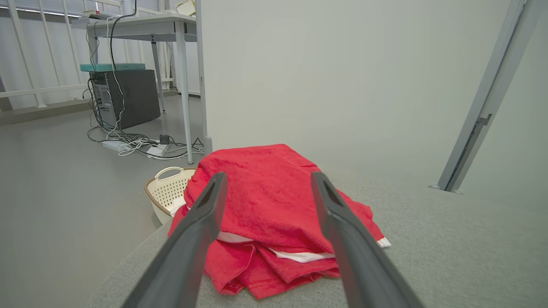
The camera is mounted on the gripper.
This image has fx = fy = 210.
5 in: is the garment located at (269, 201) farther than that from the camera? Reply YES or NO.
YES
Estimate depth: the spot at pixel (113, 140). Measure in inches.
57.9 in
Is the spot at pixel (364, 154) out past 10 in from the camera? Reply YES or NO.
YES
The spot at pixel (288, 215) and the spot at pixel (421, 215): which of them is farther from the lens?
The spot at pixel (421, 215)
How far is the spot at pixel (113, 140) away from the garment located at (269, 201)? Measure in inches.
66.2 in
Taking depth into account, what's the distance between the spot at pixel (288, 215) and the spot at pixel (364, 154)? Measure in inches.
24.0 in
From where this photo was taken, how far away is the spot at pixel (83, 245)? Measure in inches.
27.9 in
